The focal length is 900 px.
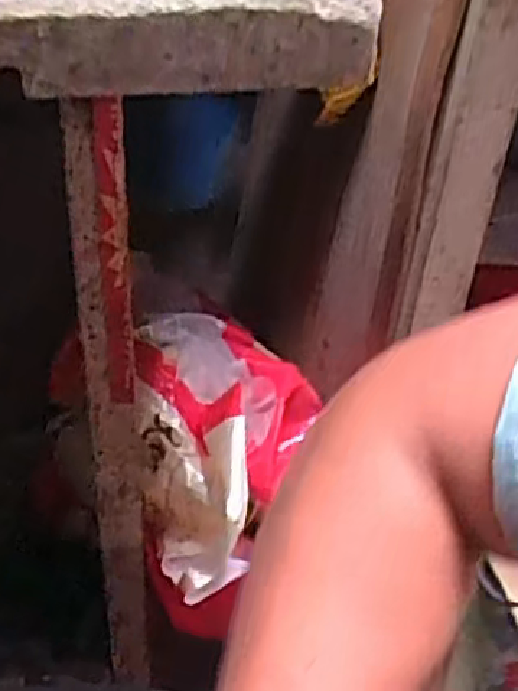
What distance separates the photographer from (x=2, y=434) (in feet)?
3.02

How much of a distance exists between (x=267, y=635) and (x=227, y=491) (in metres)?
0.23

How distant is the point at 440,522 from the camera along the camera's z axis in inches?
11.29

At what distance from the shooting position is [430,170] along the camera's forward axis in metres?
0.44

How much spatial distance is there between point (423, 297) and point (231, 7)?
0.23m

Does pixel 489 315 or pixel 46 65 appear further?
pixel 489 315

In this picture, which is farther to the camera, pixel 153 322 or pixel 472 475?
pixel 153 322

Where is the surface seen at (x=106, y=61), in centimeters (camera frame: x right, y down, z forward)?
(-4.6, -8.3, 27.8)

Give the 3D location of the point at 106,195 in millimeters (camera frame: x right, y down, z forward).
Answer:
(-74, -71, 442)

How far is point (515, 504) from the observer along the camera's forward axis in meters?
0.27

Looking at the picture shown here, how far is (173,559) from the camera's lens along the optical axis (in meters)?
0.55

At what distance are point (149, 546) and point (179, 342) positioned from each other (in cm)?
14.5

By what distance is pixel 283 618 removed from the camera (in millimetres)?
288

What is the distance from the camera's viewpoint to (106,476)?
529 millimetres

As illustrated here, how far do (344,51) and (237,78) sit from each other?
0.106ft

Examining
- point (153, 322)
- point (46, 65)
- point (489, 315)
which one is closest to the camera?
point (46, 65)

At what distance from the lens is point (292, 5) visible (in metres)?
0.28

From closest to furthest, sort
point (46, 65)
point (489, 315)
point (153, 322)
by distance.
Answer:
point (46, 65) → point (489, 315) → point (153, 322)

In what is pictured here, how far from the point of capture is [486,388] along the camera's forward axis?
0.29 meters

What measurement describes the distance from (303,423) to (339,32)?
13.54 inches

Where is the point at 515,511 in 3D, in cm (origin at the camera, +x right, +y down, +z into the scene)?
(7.5, 5.0, 27.3)

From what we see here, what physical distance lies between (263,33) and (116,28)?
1.69 inches
